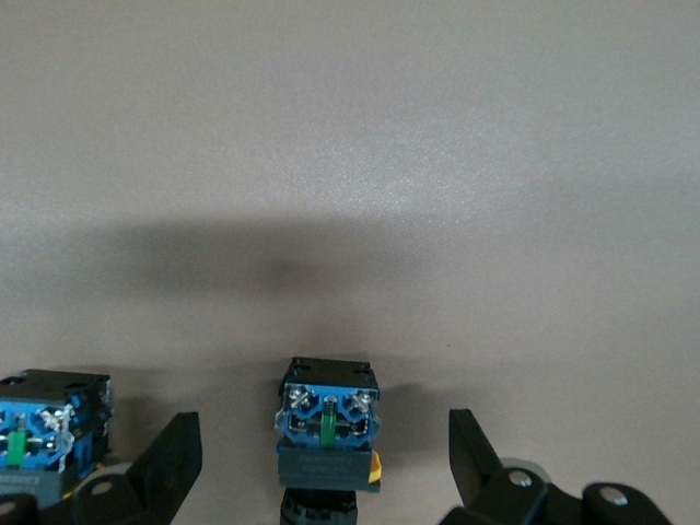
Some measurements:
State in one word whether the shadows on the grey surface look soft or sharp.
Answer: Soft
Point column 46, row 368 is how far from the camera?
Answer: Relative to the camera, point column 46, row 368 sits at a depth of 0.165 meters.
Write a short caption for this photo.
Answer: Blue and black parts on grey surface
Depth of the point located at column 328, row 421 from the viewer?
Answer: In this image, the depth of the point located at column 328, row 421 is roughly 0.143 meters.
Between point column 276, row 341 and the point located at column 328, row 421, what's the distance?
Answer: Measured point to point, point column 276, row 341 and the point located at column 328, row 421 are 0.040 meters apart.
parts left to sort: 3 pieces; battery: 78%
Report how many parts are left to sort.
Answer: There are 3 pieces left to sort.
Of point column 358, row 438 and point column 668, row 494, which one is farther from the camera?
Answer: When point column 668, row 494 and point column 358, row 438 are compared by camera distance, the farther is point column 668, row 494.
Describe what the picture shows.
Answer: Two blue and black components with green centres sit near the bottom of a plain grey surface, with black gripper parts at the lower edge.
